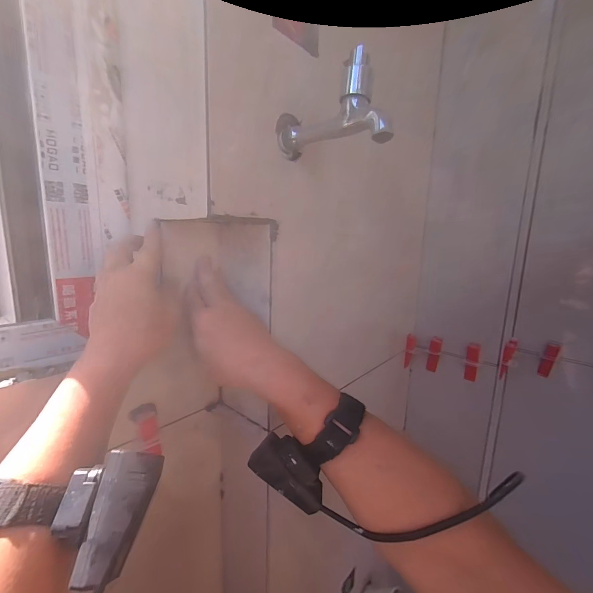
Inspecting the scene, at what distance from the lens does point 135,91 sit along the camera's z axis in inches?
14.37

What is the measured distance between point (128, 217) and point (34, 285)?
5.24 inches

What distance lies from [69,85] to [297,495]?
457 mm

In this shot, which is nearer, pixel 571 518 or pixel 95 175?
pixel 95 175

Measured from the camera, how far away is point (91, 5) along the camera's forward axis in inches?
12.85

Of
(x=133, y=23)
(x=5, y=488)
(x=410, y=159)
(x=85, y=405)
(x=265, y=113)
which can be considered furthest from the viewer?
(x=410, y=159)

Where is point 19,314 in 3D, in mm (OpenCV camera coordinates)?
(-307, 19, 351)

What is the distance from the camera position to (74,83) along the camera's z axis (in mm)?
329

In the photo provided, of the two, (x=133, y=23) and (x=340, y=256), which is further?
(x=340, y=256)

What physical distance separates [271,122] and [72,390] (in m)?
0.29

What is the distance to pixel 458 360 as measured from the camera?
624mm

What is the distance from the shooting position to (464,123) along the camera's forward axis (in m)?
0.58

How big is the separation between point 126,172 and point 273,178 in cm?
18.2

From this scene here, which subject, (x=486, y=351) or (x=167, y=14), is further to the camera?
(x=486, y=351)

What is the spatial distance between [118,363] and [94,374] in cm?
1.8

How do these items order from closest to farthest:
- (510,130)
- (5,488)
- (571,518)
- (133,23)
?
(5,488) → (133,23) → (510,130) → (571,518)

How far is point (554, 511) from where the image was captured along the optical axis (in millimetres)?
1079

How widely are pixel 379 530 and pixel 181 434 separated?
0.885 feet

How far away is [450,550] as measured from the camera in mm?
221

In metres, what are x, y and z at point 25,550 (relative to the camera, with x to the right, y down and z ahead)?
(-0.147, 0.138, 0.172)

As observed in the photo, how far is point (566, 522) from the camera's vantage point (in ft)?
3.48

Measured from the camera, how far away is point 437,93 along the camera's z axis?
585mm

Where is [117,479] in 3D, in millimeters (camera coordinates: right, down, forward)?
(-113, 115, 199)
